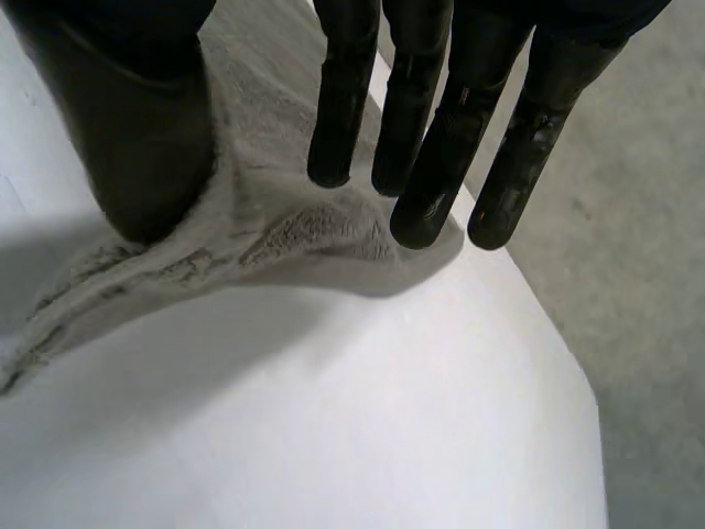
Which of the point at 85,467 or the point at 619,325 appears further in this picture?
the point at 619,325

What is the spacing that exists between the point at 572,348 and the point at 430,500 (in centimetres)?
47.1

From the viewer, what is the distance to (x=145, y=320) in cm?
15.3

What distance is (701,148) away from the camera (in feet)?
1.592

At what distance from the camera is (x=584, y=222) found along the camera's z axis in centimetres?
55.8

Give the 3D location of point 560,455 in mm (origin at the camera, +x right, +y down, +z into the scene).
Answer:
(191, 176, 389)

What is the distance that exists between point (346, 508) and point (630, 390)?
22.25 inches

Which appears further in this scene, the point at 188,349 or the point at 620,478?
the point at 620,478

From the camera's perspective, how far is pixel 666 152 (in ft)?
1.641

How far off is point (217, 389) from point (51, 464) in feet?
0.183

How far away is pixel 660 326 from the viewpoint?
21.62 inches

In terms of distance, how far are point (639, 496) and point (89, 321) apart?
2.495ft

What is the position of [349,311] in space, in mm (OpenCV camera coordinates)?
(1, 28, 244)

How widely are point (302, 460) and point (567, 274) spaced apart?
521mm

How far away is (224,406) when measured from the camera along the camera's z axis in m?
0.159

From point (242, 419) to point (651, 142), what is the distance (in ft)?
1.834

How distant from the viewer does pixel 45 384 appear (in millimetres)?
122

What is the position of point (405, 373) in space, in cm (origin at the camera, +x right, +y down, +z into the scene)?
(3.4, 6.6, 25.7)

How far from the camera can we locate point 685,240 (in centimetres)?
51.4

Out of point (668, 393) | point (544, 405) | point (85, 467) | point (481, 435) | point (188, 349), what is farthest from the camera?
point (668, 393)

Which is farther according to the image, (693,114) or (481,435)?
(693,114)

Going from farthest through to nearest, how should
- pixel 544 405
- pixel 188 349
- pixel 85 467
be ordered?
pixel 544 405, pixel 188 349, pixel 85 467

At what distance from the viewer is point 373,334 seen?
0.824 feet
